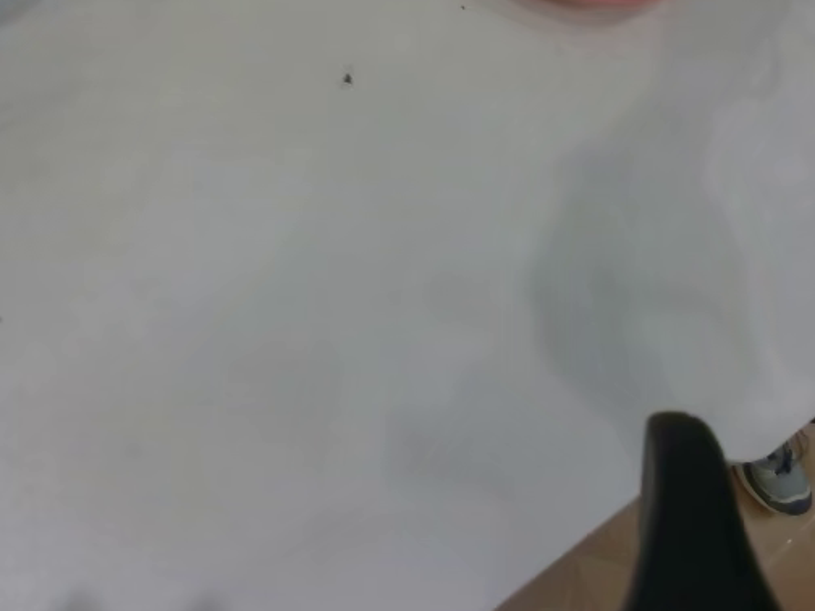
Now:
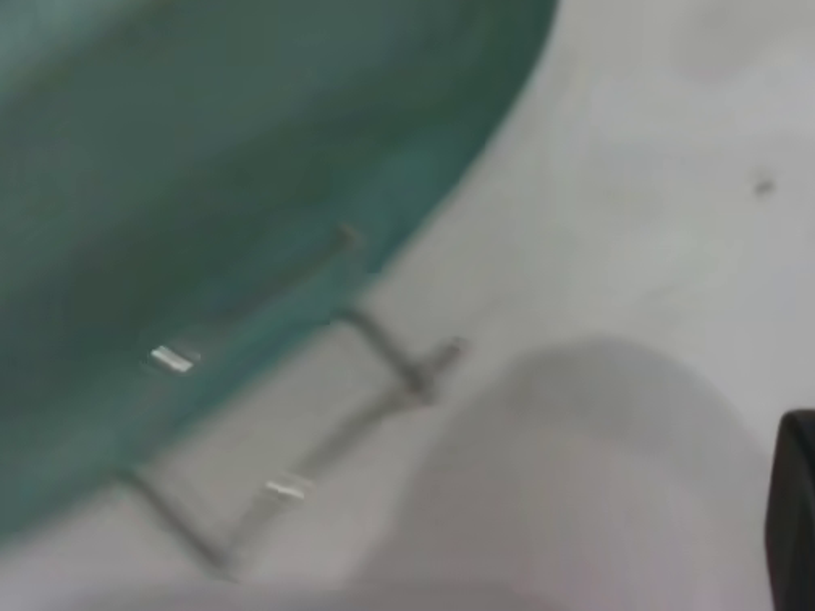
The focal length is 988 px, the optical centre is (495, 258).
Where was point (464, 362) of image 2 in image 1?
[10, 124]
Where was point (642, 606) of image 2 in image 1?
[109, 357]
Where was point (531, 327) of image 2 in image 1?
[85, 116]
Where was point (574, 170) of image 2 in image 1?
[172, 12]
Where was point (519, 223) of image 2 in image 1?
[105, 34]
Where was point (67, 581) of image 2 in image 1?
out of view
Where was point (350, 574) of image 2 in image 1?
out of view
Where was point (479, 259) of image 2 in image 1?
[55, 49]
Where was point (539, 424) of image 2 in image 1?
[64, 192]
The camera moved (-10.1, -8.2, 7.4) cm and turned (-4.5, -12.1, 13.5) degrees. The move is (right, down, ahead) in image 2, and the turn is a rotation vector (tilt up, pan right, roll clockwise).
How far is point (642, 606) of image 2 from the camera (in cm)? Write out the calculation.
In image 1: (109, 357)
Lens distortion: small
With the camera's turn undone = (109, 357) rotated by (4.5, 12.1, -13.5) degrees = (357, 335)
Disparity in x = 357 − 642 = -285 px
Pixels from centre = 357 − 495 = -138 px
Depth = (focal length × move right − pixels from centre × move ahead) / disparity = (988 × (-10.1) − (-138) × 7.4) / (-285) = (-9978.8 − (-1021.2)) / (-285) = -8957.6 / (-285) = 31.4 cm
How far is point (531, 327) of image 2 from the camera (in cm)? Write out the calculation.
In image 1: (85, 116)
Lens distortion: small
With the camera's turn undone = (85, 116) rotated by (4.5, 12.1, -13.5) degrees = (280, 119)
Disparity in x = 280 − 531 = -251 px
Pixels from centre = 280 − 495 = -215 px
Depth = (focal length × move right − pixels from centre × move ahead) / disparity = (988 × (-10.1) − (-215) × 7.4) / (-251) = (-9978.8 − (-1591)) / (-251) = -8387.8 / (-251) = 33.4 cm
